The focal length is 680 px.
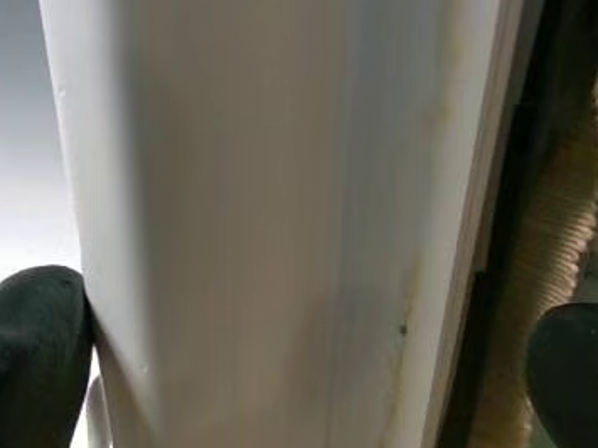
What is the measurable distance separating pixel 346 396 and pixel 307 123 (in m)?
0.066

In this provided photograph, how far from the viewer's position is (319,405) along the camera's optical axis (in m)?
0.154

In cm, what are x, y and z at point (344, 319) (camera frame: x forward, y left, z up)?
(14.6, -1.0, -2.0)

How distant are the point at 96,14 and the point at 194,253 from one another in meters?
0.034

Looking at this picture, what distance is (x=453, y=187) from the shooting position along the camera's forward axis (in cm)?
12.8

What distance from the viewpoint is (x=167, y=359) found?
0.093 metres

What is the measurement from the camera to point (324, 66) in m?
0.120

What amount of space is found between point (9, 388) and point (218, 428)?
49 millimetres

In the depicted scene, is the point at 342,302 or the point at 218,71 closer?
the point at 218,71

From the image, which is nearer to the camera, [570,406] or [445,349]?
[570,406]

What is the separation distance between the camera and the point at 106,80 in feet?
0.255

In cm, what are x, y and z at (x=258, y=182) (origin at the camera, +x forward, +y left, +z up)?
(10.8, 0.6, 0.6)

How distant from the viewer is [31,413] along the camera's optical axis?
70 mm

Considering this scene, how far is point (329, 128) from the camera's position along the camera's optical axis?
128 millimetres

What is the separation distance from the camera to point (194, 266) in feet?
0.313

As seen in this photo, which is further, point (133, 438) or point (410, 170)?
point (410, 170)

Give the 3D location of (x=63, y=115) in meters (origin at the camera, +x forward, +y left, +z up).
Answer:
(0.081, 0.028, 0.013)

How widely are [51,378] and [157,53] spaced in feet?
0.130

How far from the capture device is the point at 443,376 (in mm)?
147

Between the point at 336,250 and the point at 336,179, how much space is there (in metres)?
0.015

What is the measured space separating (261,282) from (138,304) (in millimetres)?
32
